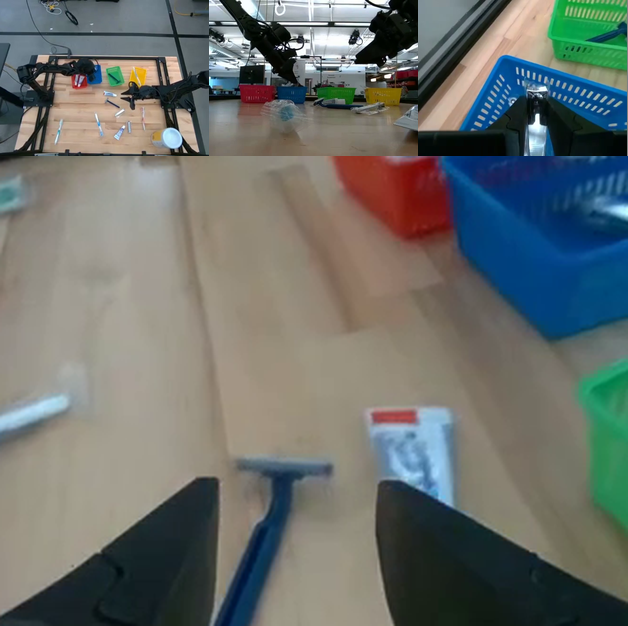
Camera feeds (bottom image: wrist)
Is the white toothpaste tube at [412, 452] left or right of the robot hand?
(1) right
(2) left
(1) right
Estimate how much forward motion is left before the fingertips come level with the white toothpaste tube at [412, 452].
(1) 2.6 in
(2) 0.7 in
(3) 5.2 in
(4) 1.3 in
(3) 5.2 in
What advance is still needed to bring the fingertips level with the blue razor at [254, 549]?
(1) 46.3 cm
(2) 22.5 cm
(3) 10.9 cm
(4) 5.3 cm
(3) 10.9 cm
